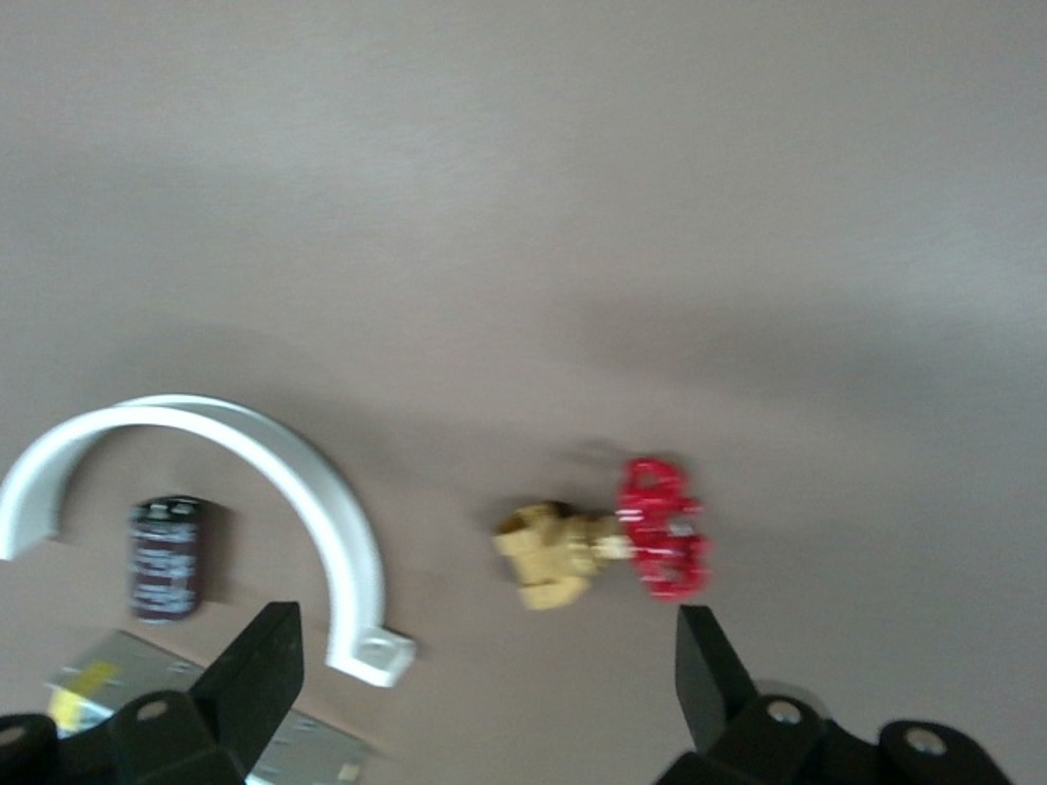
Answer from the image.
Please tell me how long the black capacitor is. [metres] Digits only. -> 0.051
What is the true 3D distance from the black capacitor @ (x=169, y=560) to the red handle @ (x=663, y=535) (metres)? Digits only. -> 0.196
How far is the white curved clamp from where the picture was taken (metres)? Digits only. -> 0.243
